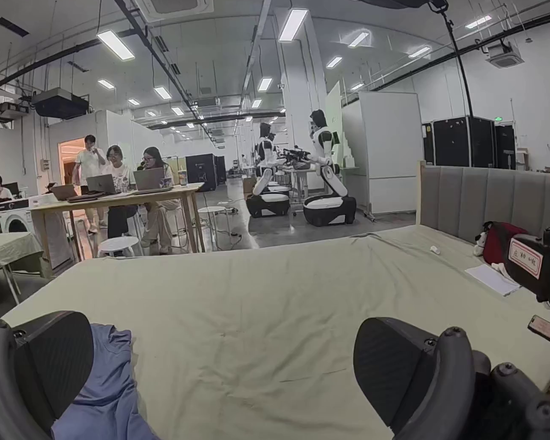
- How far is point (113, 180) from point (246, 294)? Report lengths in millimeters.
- 1961 millimeters.
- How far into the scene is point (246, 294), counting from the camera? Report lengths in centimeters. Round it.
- 78 centimeters.
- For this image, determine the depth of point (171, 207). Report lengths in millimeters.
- 2615 millimeters.
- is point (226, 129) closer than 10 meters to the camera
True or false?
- True.
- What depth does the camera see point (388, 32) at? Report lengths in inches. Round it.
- 233 inches.
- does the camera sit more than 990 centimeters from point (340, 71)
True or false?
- False.
